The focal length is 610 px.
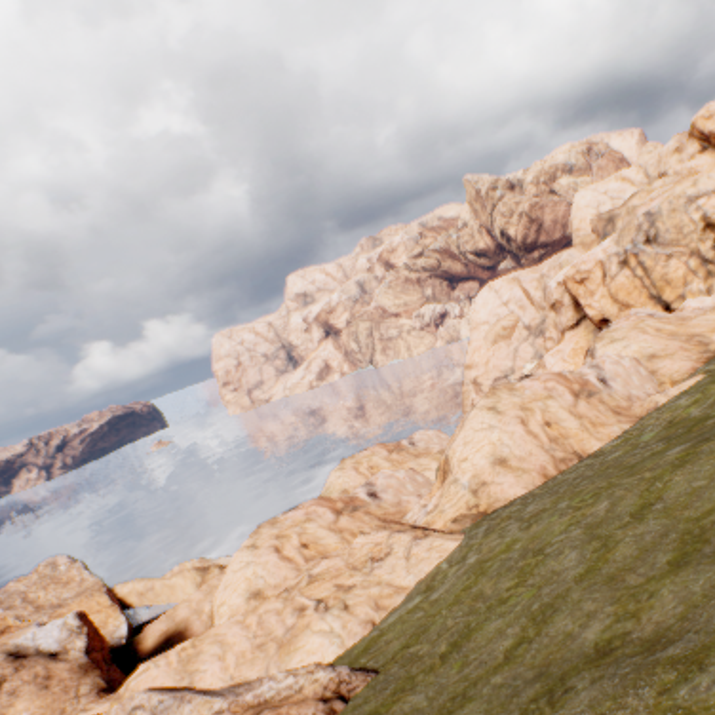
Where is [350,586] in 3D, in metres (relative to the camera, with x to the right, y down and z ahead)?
(-0.26, 10.12, 25.79)

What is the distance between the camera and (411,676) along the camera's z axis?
15930 millimetres

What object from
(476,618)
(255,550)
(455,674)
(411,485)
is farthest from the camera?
(411,485)

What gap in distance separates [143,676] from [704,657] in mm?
25147

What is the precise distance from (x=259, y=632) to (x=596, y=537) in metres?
15.4

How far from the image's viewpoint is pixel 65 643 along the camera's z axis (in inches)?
1483

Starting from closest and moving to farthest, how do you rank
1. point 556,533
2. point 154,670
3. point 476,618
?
1. point 476,618
2. point 556,533
3. point 154,670

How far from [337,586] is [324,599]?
94cm

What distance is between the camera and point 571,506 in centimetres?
2076

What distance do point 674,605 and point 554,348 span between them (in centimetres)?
6981

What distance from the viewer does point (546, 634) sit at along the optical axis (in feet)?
42.3

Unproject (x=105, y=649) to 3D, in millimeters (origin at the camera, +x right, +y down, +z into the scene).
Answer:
(-15490, 18409, 38409)

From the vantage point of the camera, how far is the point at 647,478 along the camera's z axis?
18.1 meters

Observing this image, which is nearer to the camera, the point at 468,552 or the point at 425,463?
the point at 468,552

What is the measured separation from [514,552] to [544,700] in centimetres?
1080

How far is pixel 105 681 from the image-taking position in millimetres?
34448

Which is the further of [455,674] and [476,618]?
[476,618]

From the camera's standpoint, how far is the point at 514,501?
97.0ft

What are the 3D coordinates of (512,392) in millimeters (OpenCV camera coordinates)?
(9534, 2267, 36200)

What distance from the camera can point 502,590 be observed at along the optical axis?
1780cm

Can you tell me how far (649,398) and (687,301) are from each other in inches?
1051

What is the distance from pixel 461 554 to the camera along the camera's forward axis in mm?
24702

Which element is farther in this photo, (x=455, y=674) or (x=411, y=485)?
(x=411, y=485)
